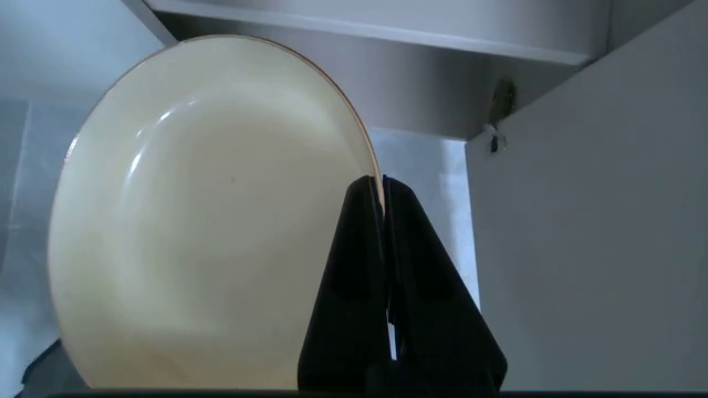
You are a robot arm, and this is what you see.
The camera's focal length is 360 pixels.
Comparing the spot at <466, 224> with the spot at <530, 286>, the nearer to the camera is the spot at <530, 286>.
